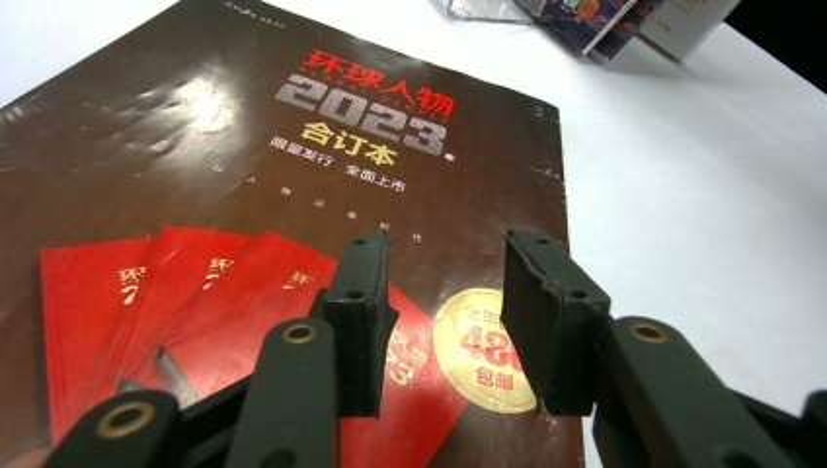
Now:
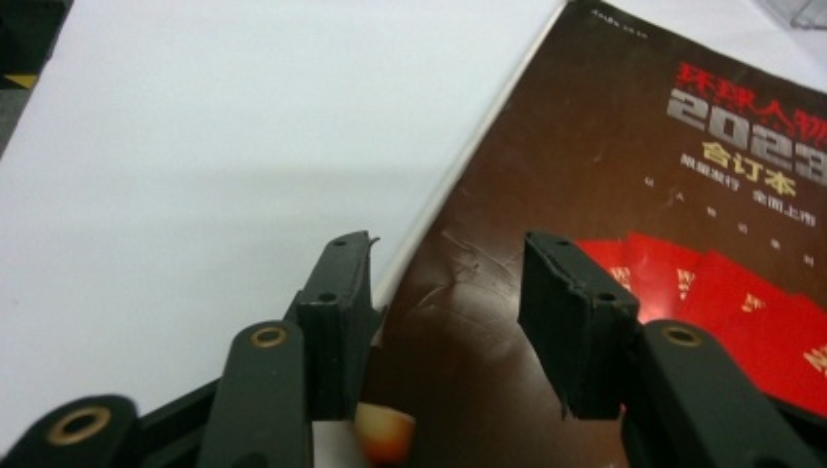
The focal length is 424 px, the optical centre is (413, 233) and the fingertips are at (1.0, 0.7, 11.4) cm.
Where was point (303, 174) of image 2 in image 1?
out of view
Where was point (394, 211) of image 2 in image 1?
out of view
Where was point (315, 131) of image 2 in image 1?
out of view
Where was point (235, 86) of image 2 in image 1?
out of view
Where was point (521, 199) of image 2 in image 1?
[13, 204]
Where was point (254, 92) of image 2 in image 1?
out of view
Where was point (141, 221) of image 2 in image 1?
out of view
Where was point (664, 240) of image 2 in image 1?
[208, 229]
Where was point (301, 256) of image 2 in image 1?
out of view
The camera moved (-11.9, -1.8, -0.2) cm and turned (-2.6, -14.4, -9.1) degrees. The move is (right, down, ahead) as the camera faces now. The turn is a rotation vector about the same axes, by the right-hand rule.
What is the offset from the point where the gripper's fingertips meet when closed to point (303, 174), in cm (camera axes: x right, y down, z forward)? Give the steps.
Same point in image 1: out of view, so can't triangulate
Depth by eye ≈ 14.6 cm
Right of the camera = (x − centre x) × depth ÷ focal length = (303 − 413) × 14.6 ÷ 424 = -3.8 cm
Down from the camera = (y − centre y) × depth ÷ focal length = (174 − 233) × 14.6 ÷ 424 = -2.0 cm
Offset = (right, down, depth) − fingertips = (-3.8, -2.0, 14.6) − (1.0, 0.7, 11.4) = (-4.8, -2.7, 3.2) cm
Between the fingers? no
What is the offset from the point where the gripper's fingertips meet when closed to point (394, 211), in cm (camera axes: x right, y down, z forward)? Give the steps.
Same point in image 1: out of view, so can't triangulate
Depth by eye ≈ 14.5 cm
Right of the camera = (x − centre x) × depth ÷ focal length = (394 − 413) × 14.5 ÷ 424 = -0.6 cm
Down from the camera = (y − centre y) × depth ÷ focal length = (211 − 233) × 14.5 ÷ 424 = -0.8 cm
Offset = (right, down, depth) − fingertips = (-0.6, -0.8, 14.5) − (1.0, 0.7, 11.4) = (-1.6, -1.5, 3.1) cm
Between the fingers? no
